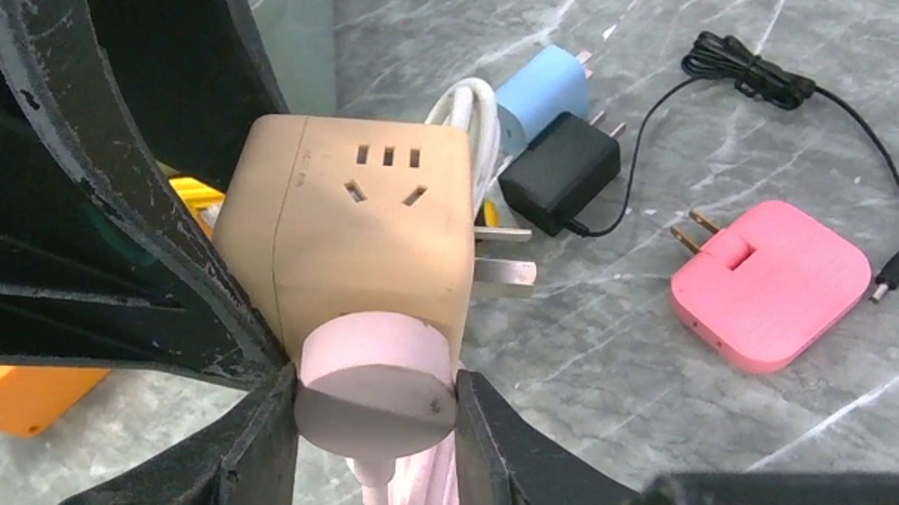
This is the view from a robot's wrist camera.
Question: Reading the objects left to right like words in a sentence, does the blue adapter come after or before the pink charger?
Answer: before

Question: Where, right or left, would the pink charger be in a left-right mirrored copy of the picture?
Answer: left

